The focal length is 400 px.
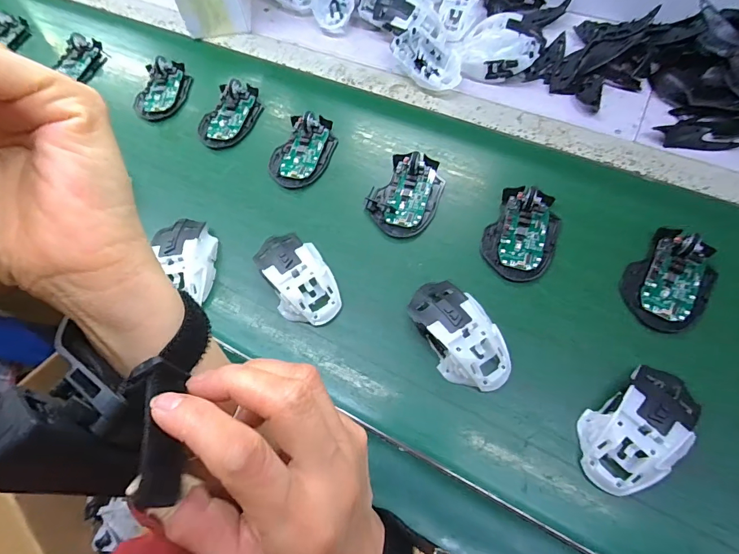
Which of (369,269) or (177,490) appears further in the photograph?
(369,269)

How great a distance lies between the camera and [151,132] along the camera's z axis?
0.556 meters

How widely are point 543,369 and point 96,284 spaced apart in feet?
1.161

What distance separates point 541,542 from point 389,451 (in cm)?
13.5

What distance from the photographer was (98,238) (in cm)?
14.9

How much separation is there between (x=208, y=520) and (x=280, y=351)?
0.242 metres

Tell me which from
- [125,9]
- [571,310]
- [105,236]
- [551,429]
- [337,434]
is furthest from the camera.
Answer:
[125,9]

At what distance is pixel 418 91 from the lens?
1.872ft

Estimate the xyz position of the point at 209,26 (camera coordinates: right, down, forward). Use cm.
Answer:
(-25.7, -40.2, 64.6)

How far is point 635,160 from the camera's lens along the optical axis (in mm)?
489

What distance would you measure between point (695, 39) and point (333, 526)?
2.383 ft

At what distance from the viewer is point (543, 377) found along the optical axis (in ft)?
1.210

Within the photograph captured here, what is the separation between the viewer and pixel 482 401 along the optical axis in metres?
0.369

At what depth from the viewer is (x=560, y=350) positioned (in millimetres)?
383

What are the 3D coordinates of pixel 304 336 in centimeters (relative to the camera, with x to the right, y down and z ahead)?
(-6.6, 6.1, 41.1)

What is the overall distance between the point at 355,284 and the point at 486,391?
0.169 meters

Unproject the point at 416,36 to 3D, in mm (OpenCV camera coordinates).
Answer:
(68, -343, 577)

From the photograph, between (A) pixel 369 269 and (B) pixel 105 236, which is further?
(A) pixel 369 269

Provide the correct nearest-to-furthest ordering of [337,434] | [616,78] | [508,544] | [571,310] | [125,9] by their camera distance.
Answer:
[337,434] < [508,544] < [571,310] < [616,78] < [125,9]

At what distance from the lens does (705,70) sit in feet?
1.650

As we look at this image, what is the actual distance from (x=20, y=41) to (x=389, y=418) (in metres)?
0.877

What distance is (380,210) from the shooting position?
0.471 m

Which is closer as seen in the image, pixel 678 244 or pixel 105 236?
pixel 105 236
